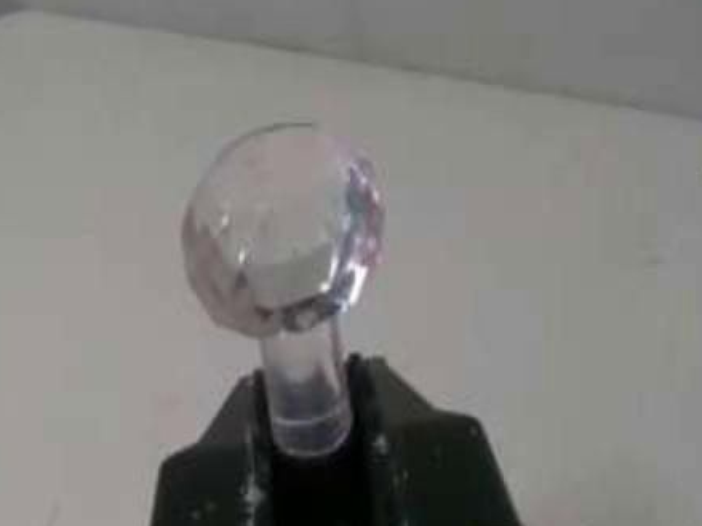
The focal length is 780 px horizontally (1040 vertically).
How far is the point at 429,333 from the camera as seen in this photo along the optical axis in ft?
0.84

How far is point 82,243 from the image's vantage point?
0.33m

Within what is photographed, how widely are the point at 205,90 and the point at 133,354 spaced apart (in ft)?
0.56

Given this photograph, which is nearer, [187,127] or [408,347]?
[408,347]

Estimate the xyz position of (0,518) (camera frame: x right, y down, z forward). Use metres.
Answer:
(-0.106, 0.058, 0.224)

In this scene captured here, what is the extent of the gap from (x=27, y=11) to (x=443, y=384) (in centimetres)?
43.9

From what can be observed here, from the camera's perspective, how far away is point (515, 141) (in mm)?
329

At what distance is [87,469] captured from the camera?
234 millimetres

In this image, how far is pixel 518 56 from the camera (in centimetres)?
35.3

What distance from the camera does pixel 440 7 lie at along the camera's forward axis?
36.5cm

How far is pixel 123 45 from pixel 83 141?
0.10 meters

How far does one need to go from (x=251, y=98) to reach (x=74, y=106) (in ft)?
0.35

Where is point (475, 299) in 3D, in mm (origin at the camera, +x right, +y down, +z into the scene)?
(41, 9, 264)

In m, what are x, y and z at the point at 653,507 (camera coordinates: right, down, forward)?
(0.075, 0.046, 0.200)

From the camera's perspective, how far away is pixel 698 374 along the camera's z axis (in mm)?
229

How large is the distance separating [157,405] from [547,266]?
136 millimetres

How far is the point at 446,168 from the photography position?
12.72 inches

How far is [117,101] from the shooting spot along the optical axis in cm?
41.9

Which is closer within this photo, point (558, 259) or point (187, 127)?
point (558, 259)

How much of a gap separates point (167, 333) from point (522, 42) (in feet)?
0.60
